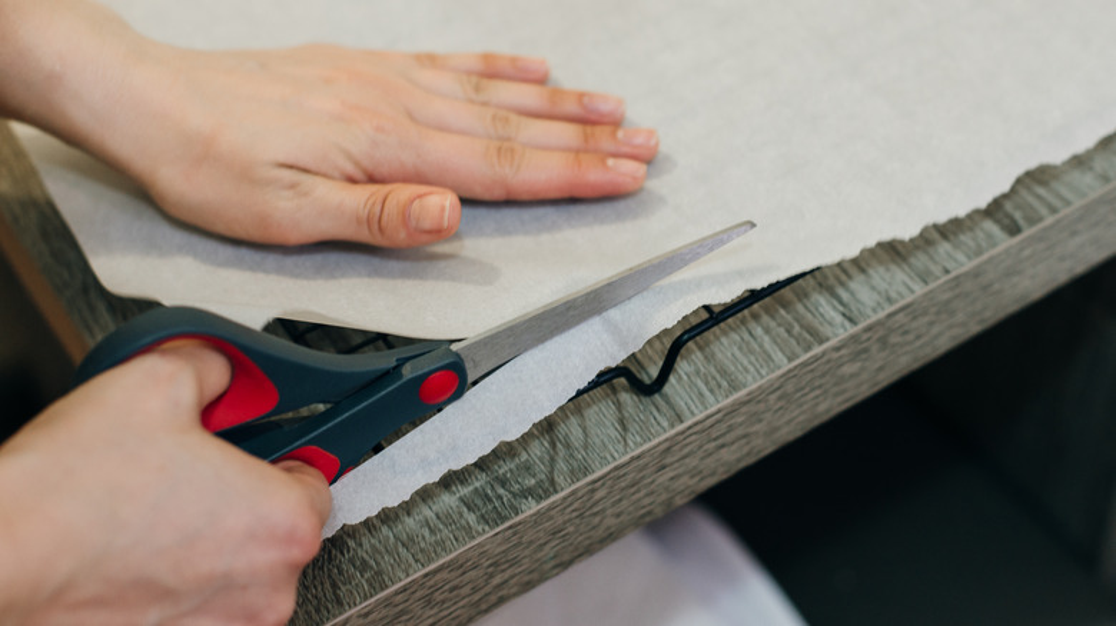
The distance from the camera to the scissor handle seen at <251, 365> is thirty-seven centimetres.
The distance from the camera to the steel blade seen at <583, 305> is forty-one centimetres.
The distance from the camera to the scissors is thirty-eight centimetres.
The distance from the camera to point <417, 16> is fifty-five centimetres.
The distance from the camera to point <379, 27> is fifty-four centimetres.
The distance from the camera to point <202, 129> is forty-five centimetres.
The scissor handle seen at <251, 365> and the steel blade seen at <583, 305> are eleven centimetres apart.
The camera is separated from point <511, 398> by forty-one centimetres.
